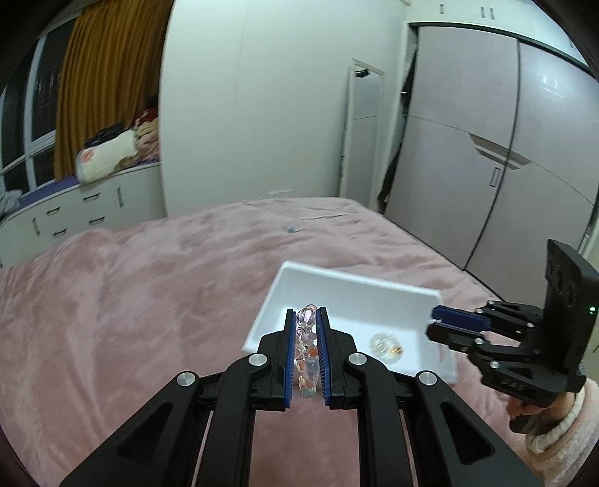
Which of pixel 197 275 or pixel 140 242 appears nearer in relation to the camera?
pixel 197 275

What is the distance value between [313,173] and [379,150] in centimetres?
67.0

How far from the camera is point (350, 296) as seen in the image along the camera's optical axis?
0.395 m

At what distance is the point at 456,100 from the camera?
3.528 ft

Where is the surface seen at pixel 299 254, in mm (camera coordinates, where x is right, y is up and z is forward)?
(-5, 9, 559)

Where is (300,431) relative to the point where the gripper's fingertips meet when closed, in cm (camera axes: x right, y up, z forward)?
(-0.1, -20.3, 11.9)

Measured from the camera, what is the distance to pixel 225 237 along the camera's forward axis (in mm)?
586

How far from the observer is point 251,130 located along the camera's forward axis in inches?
43.83

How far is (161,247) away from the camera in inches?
20.54

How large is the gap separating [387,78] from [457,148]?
797 millimetres

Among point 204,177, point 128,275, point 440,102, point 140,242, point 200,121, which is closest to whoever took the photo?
point 128,275

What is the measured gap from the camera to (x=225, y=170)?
114.0cm

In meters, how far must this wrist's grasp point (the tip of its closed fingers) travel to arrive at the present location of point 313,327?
0.013

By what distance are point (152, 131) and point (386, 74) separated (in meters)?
1.774

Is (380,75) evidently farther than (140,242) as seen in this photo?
Yes

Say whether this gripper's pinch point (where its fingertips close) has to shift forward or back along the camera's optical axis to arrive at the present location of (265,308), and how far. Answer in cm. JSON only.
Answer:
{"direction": "forward", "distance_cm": 18.8}

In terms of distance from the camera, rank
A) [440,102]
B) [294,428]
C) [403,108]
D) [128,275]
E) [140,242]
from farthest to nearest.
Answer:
[403,108] → [440,102] → [140,242] → [128,275] → [294,428]

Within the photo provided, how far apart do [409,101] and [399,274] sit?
1.730 m

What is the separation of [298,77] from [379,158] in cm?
99.2

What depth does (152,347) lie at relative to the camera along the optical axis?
11.72 inches

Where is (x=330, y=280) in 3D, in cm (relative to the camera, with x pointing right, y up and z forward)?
(4.9, -3.8, 38.6)

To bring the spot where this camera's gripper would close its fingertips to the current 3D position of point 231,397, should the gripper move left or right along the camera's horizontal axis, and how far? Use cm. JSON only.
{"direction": "left", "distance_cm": 2.1}

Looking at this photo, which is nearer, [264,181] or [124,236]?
[124,236]

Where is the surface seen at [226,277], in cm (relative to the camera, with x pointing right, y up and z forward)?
(-16.1, -4.1, 47.5)

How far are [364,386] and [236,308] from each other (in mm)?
384

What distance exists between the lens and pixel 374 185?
1.852 meters

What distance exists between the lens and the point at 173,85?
2.352 ft
